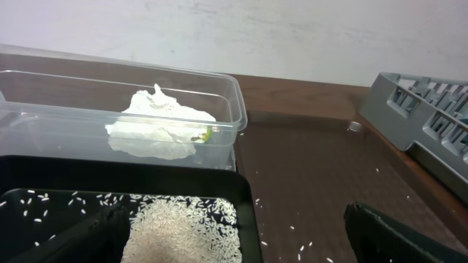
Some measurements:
- does the black tray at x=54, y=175 fall within 14 centimeters of gripper tips
Answer yes or no.
- no
